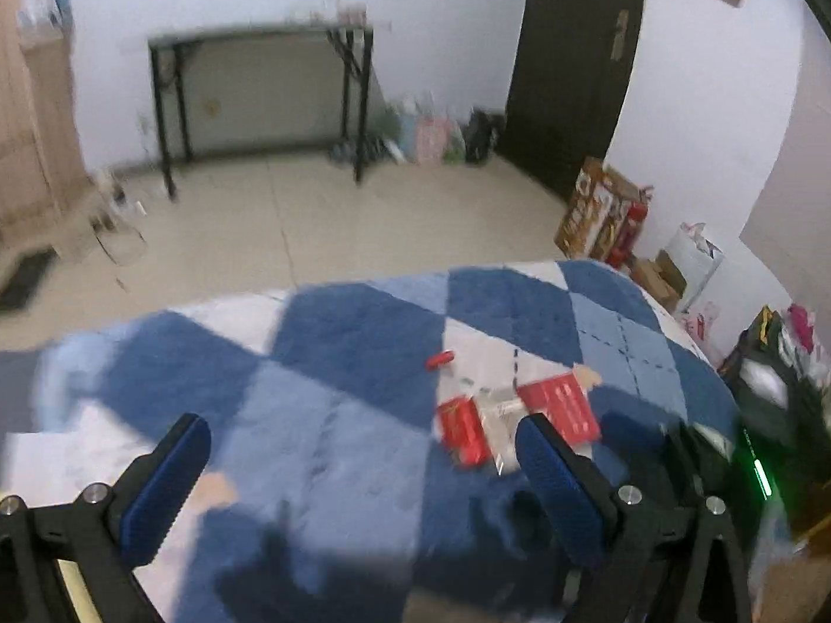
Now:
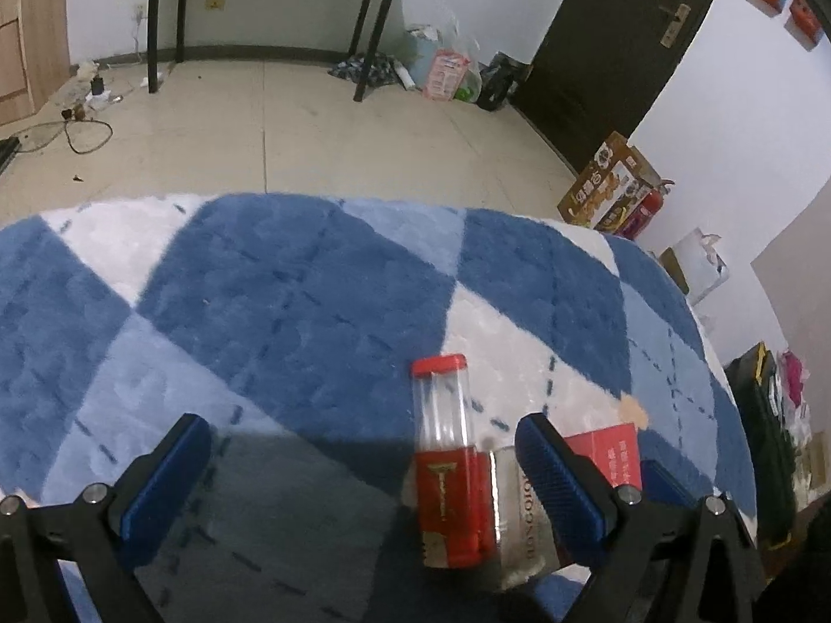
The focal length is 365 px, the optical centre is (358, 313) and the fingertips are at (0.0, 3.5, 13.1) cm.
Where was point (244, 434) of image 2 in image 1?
[343, 411]
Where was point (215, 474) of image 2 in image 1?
[329, 434]
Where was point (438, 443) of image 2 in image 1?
[446, 400]
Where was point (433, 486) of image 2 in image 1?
[447, 422]
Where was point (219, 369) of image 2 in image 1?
[323, 380]
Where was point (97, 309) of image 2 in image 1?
[236, 359]
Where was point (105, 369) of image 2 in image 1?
[250, 390]
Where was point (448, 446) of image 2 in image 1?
[451, 399]
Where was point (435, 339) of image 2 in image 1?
[438, 350]
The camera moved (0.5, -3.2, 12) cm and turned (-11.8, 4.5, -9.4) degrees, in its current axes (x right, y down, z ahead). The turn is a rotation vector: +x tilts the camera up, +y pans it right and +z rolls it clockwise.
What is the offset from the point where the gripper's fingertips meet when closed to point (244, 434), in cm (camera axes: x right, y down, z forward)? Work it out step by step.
In image 1: (343, 411)
Lens distortion: small
Without the rotation = (343, 411) rotated by (11.8, -4.5, 9.4) degrees = (306, 328)
Disparity in y = 328 - 434 = -106 px
Pixels from centre = 328 - 313 = 15 px
Depth = (focal length · move down - pixels from centre · move ahead) / disparity = (365 · (-3.2) - 15 · 12) / (-106) = (-1168 - 180) / (-106) = -1348 / (-106) = 12.7 cm
Right of the camera ≈ -4.3 cm
Down from the camera ≈ 4.5 cm
Offset = (right, down, depth) - fingertips = (-4.3, 4.5, 12.7) - (0.0, 3.5, 13.1) = (-4.3, 1.0, -0.4) cm
Would the fingertips close on that exact spot? maybe
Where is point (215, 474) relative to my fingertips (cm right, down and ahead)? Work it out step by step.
In image 1: (329, 434)
Lens distortion: too large to triangulate
Depth ≈ 11.2 cm
Right of the camera ≈ -5.0 cm
Down from the camera ≈ 5.7 cm
Offset = (right, down, depth) - fingertips = (-5.0, 5.7, 11.2) - (0.0, 3.5, 13.1) = (-5.0, 2.2, -1.9) cm
Would the fingertips close on that exact spot? maybe
